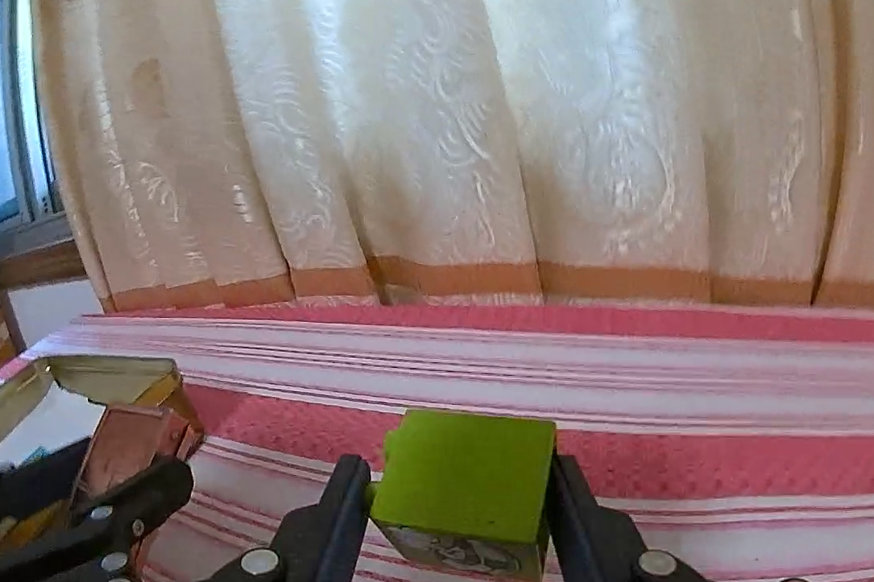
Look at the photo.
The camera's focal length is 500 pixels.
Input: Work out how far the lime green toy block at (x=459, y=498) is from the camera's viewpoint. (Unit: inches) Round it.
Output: 4 inches
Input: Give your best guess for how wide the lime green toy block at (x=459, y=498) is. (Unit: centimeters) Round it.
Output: 4 centimeters
